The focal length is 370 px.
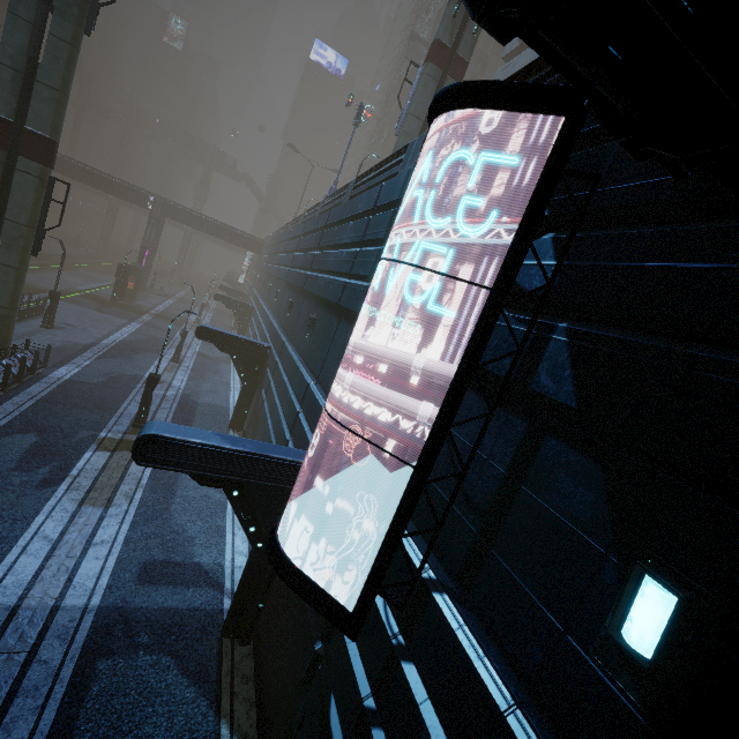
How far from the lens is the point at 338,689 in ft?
17.0

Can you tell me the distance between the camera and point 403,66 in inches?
2141

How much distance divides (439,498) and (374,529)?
1470 millimetres

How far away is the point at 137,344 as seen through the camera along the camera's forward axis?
89.7 feet

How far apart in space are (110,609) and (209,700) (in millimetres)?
3134

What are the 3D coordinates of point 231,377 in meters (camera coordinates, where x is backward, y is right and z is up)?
(-28.36, -10.59, -0.58)

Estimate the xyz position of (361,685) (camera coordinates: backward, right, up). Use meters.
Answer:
(-4.80, -0.10, -4.10)

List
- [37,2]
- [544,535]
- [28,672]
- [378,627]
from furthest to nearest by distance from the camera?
[37,2]
[28,672]
[378,627]
[544,535]

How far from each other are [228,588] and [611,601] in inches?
408

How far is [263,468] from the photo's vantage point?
784 centimetres

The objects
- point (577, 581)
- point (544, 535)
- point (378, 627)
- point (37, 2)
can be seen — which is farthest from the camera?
point (37, 2)

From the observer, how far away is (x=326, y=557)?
6.83 m

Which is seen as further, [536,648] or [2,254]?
[2,254]

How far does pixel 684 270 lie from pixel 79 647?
37.9 feet

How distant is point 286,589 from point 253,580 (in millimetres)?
1287

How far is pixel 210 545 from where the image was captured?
11477mm

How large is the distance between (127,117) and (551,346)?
10346cm

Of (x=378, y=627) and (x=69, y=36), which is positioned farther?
(x=69, y=36)

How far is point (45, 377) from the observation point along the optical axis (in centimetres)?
1762

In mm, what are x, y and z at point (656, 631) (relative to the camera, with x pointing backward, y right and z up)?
(-2424, 1882, -1716)

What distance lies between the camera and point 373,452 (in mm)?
6691

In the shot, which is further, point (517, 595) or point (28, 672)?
point (28, 672)

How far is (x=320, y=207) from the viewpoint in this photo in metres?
20.7
